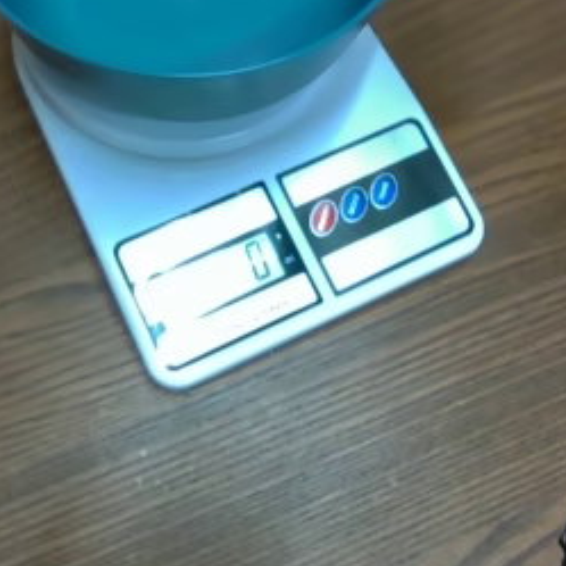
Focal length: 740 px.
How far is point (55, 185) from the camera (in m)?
0.326
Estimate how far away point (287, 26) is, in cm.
30.7
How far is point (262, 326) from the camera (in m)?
0.291
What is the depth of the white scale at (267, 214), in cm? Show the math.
Physical size ≈ 14.8 cm
Opposite edges: (86, 222), (398, 74)
Size in pixels = √((398 - 86)² + (222 - 74)²) = 345 px
Depth = focal length · physical size / size in pixels = 740 · 14.8 / 345 = 31.7 cm
